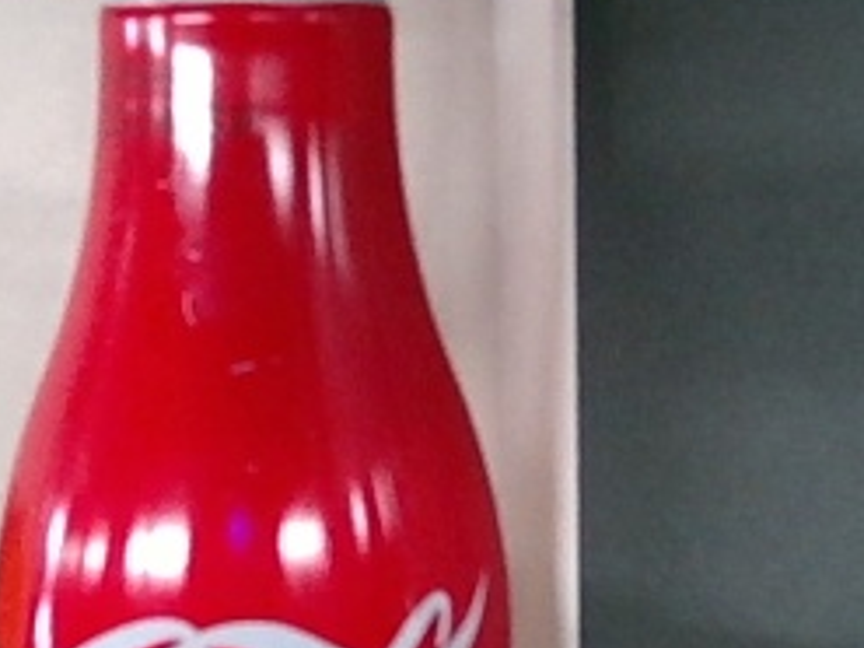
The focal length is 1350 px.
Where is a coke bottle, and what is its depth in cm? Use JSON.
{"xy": [250, 607], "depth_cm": 11.6}
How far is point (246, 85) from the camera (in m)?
0.119
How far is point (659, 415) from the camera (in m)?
0.185
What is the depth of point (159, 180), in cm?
12.1
